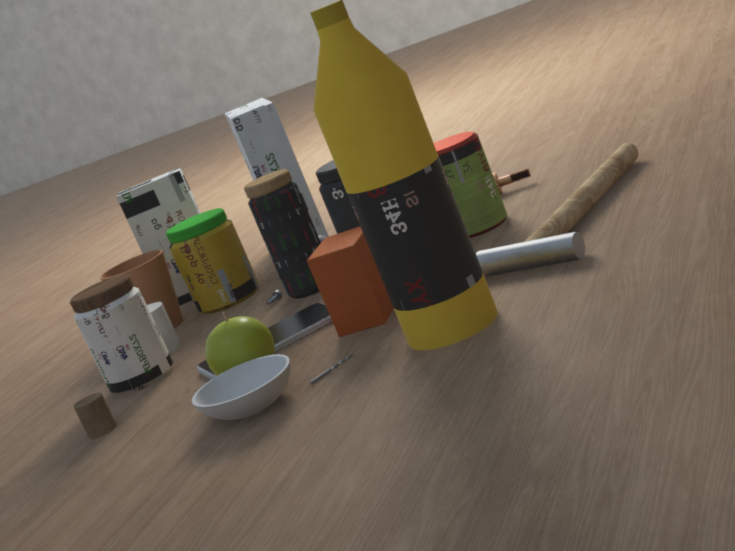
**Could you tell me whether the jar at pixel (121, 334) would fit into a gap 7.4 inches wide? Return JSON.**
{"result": true}

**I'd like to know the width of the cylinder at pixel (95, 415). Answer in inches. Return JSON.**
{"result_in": 1.2}

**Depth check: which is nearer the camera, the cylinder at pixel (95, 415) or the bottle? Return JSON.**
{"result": "bottle"}

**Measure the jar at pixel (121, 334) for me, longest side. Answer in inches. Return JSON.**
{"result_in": 5.0}

